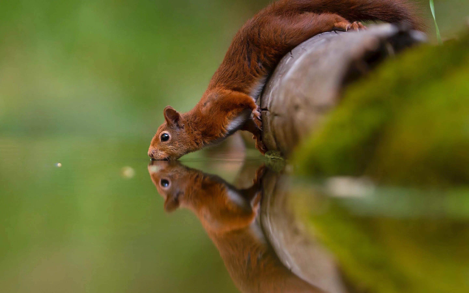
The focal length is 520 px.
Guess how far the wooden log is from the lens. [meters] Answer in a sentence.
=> It's roughly 0.405 meters from the lens.
